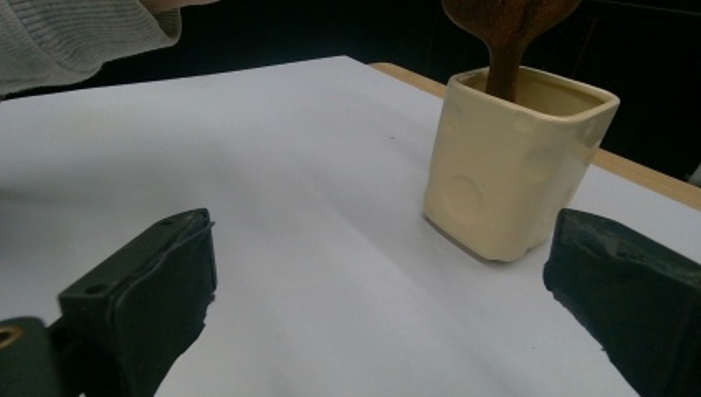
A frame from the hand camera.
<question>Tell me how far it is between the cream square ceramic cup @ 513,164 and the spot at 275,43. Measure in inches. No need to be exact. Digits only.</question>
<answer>24</answer>
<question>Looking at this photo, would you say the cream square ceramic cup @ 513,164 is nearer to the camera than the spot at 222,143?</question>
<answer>Yes.</answer>
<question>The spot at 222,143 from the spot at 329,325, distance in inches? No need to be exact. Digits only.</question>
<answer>9</answer>
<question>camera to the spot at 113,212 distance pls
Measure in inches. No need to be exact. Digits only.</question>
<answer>11</answer>
